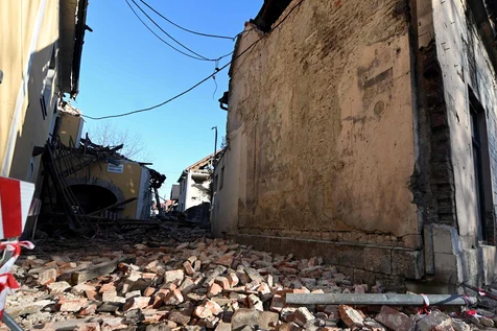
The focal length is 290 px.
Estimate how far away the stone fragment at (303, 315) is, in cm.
250.0
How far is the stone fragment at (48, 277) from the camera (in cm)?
335.5
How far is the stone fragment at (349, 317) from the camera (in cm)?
251.0
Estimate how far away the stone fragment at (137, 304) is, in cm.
284.8
